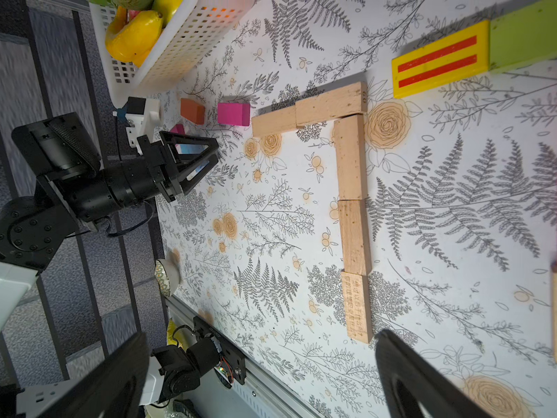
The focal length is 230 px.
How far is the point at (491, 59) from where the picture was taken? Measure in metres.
0.166 metres.
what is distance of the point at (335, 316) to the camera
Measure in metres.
0.305 metres.
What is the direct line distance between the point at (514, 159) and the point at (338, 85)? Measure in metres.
0.152 metres.
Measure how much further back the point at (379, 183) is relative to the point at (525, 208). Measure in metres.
0.061 metres.
